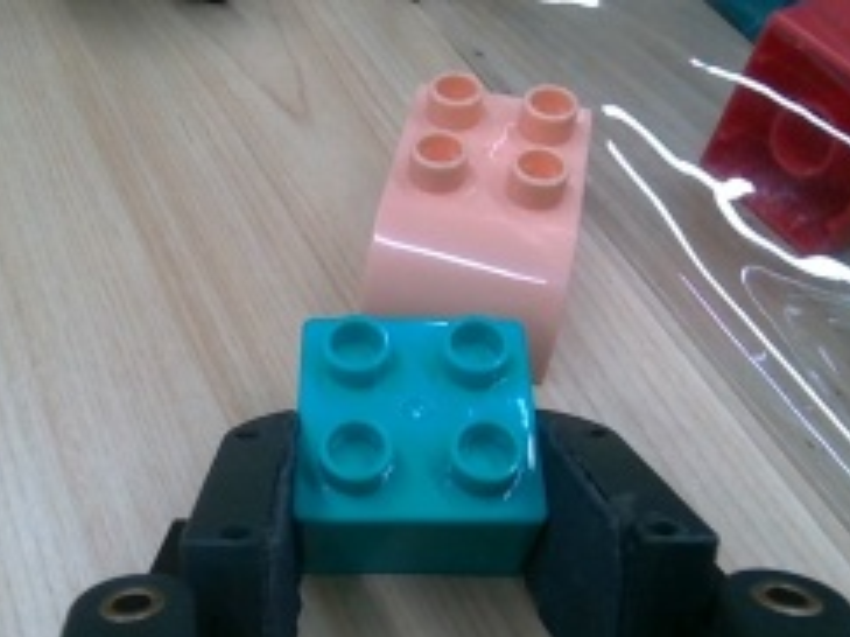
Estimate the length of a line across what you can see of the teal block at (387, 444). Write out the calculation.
True size ≈ 2.6 cm
Endpoints: (299, 444), (536, 444)
Apparent size = 536 − 299 = 237 px
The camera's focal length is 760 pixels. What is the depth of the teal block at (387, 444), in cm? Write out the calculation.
Depth = focal length × true size ÷ apparent size = 760 × 2.6 ÷ 237 = 8.3 cm
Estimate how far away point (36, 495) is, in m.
0.12
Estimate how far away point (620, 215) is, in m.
0.14
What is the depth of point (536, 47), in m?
0.17
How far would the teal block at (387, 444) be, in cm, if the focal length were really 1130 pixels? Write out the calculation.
Depth = focal length × true size ÷ apparent size = 1130 × 2.6 ÷ 237 = 12.4 cm
